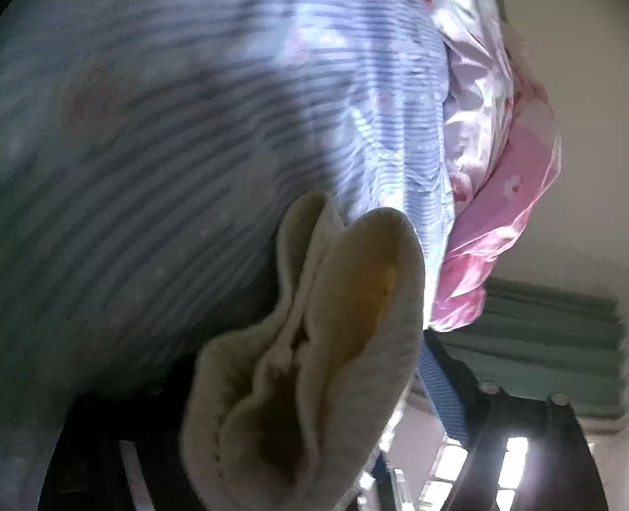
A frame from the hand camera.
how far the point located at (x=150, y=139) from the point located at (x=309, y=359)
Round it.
They're about 0.08 meters apart.

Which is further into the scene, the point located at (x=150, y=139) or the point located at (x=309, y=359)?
Looks like the point located at (x=309, y=359).

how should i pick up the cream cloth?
pinch a fold gently and lift

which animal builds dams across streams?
a beaver

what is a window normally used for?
it lets light and fresh air into a room.

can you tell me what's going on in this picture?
a tilted close-up shows a folded cream cloth by dark gripper parts, next to blue striped fabric and a pink floral bundle, with a bright window in the background.

